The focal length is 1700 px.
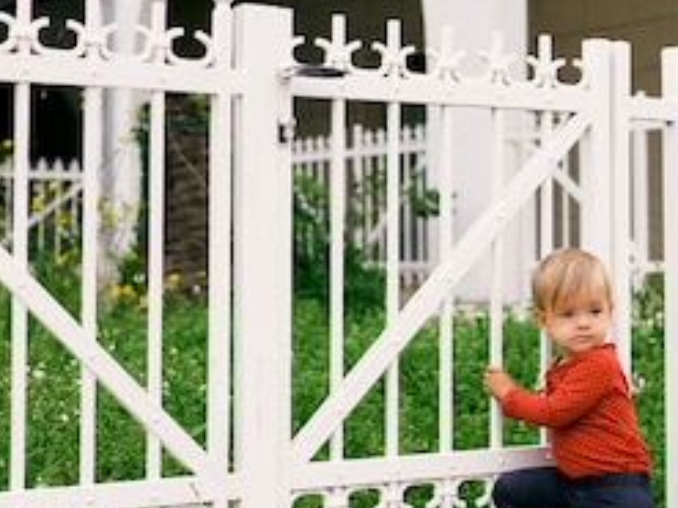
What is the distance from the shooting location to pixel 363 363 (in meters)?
3.99

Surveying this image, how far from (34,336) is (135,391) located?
9.11ft

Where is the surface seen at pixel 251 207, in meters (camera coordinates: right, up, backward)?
(-0.19, 0.10, -3.77)

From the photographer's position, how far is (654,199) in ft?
44.2

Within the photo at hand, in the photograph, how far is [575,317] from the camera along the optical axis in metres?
4.04

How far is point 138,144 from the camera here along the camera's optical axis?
1001 cm

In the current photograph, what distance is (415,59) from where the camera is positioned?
48.9ft

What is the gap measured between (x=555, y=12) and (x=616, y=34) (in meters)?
0.71

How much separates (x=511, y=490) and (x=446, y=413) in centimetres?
25

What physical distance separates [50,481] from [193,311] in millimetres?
3786

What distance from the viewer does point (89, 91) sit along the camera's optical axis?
3650 millimetres

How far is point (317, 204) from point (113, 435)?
15.9 ft

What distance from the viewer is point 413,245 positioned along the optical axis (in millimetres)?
10654

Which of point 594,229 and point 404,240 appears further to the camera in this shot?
point 404,240

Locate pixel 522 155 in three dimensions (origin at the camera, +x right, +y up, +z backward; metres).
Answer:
(0.88, 0.47, -8.12)

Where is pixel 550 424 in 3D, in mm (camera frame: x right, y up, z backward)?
(493, -395, -4011)

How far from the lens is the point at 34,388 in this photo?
4.91 metres

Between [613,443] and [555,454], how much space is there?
15 centimetres

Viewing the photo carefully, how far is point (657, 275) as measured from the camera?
7.56 metres
